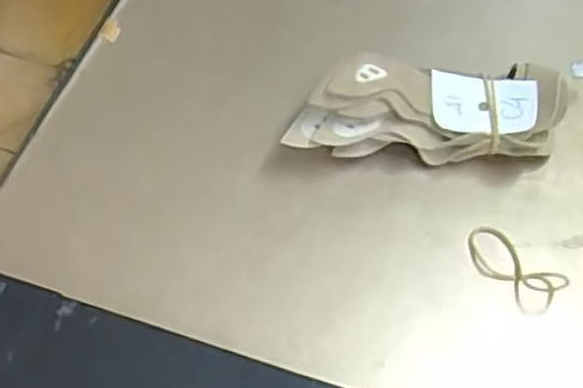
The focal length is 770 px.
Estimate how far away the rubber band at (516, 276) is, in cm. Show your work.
Edges: (466, 240), (553, 300)
Actual span ≈ 5.0 cm
Span in the image = √((553 − 466)² + (300 − 240)²) = 106 px
Depth = focal length × actual span ÷ span in the image = 770 × 5.0 ÷ 106 = 36.3 cm
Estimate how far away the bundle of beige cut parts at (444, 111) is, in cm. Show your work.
Edges: (301, 107), (561, 122)
Actual span ≈ 13.4 cm
Span in the image = √((561 − 301)² + (122 − 107)²) = 260 px
Depth = focal length × actual span ÷ span in the image = 770 × 13.4 ÷ 260 = 39.7 cm
